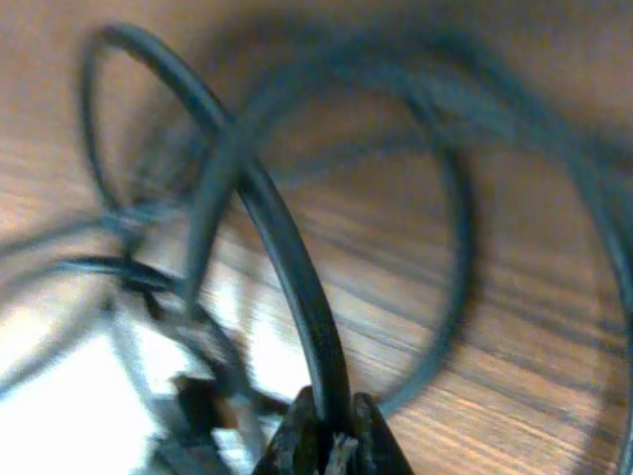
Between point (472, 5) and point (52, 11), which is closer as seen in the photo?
point (472, 5)

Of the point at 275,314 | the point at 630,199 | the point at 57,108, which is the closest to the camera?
the point at 630,199

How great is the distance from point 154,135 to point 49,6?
0.369 feet

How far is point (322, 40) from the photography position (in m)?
0.156

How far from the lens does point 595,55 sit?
110 mm

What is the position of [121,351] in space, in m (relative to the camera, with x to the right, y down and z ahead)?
(-0.084, 0.050, 0.220)

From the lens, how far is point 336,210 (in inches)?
6.04

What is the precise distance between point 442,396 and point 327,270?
5.0 cm

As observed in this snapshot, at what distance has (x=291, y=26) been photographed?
163mm

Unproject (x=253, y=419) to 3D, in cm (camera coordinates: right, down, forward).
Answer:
(-2.1, 6.2, 17.0)

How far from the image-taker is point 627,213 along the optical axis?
107 mm

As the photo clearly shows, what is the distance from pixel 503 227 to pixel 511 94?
0.033m

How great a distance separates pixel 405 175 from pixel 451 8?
0.150 feet

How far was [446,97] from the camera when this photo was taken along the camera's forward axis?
0.132 metres

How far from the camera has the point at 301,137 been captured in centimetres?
16.1

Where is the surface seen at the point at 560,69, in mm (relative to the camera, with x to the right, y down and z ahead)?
(58, -40, 115)

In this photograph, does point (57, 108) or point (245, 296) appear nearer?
point (245, 296)

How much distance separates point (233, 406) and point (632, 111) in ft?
0.486

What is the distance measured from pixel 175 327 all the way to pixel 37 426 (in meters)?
0.133

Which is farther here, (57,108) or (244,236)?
(57,108)

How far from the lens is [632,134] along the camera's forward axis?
0.106m

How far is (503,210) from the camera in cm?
12.3

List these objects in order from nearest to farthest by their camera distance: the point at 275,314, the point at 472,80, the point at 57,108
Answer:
the point at 472,80
the point at 275,314
the point at 57,108
